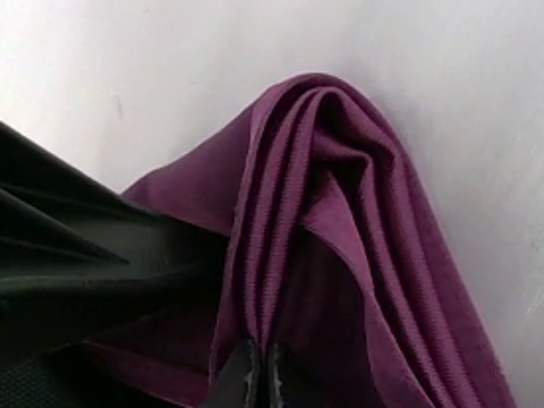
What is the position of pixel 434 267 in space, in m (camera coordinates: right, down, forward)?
(0.030, 0.012, 0.141)

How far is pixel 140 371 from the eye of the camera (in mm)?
171

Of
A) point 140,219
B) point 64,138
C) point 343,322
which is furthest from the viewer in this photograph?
point 64,138

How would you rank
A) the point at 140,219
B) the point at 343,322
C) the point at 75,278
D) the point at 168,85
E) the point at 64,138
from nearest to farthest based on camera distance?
the point at 75,278, the point at 343,322, the point at 140,219, the point at 168,85, the point at 64,138

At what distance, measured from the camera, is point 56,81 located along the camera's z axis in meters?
0.261

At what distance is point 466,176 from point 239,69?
0.072 meters

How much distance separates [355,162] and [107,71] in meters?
0.113

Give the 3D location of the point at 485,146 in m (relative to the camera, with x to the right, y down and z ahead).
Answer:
(0.038, -0.010, 0.140)

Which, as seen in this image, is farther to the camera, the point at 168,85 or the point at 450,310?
the point at 168,85

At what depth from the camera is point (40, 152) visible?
15.9 cm

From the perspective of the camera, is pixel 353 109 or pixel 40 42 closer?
pixel 353 109

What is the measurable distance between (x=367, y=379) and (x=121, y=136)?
11.9 centimetres

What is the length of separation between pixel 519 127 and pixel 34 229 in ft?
0.290

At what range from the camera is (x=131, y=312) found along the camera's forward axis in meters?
0.141

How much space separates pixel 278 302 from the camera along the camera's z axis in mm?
148

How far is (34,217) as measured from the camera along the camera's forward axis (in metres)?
0.141

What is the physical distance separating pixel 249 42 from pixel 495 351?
0.318ft

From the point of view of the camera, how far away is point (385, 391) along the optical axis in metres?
0.134

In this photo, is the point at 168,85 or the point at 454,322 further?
the point at 168,85

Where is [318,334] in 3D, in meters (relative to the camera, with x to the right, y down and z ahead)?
(0.009, 0.026, 0.150)

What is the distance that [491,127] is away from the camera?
13.9 centimetres

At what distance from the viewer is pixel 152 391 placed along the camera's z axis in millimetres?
170
